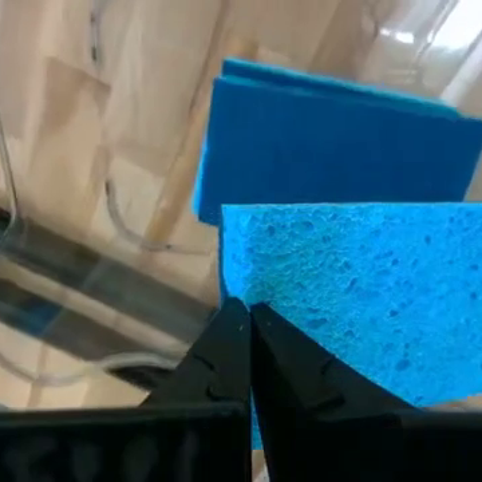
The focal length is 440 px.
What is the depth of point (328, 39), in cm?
20.7
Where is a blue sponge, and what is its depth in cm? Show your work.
Location: (319, 139)
Edges: (204, 139), (468, 186)
Size in the image = sqrt((468 - 204)^2 + (186 - 139)^2) = 268 px
Physical size: about 11.3 cm
Distance = focal length * physical size / size in the image = 440 * 11.3 / 268 = 18.6 cm
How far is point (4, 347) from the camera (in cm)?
34.8
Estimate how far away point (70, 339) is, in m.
0.313
